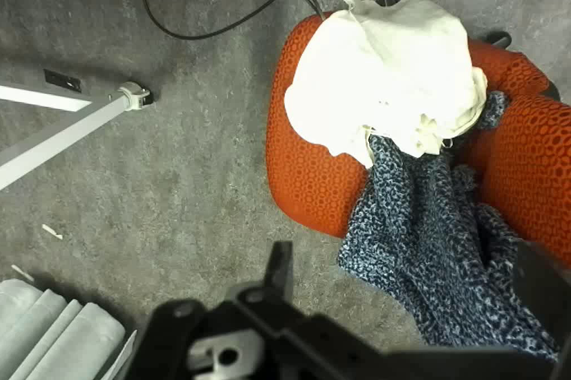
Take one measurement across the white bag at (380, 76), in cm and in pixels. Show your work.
Physical size ≈ 34.1 cm
Endpoints: (312, 37), (468, 128)
Apparent size = √((468 − 312)² + (128 − 37)²) = 181 px
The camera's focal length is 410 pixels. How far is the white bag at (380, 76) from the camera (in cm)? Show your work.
Depth = focal length × physical size ÷ apparent size = 410 × 34.1 ÷ 181 = 77.2 cm
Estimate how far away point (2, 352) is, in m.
1.839
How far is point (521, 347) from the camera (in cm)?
45.0
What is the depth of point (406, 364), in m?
0.084
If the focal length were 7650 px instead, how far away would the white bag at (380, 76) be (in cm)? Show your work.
Depth = focal length × physical size ÷ apparent size = 7650 × 34.1 ÷ 181 = 1441.2 cm
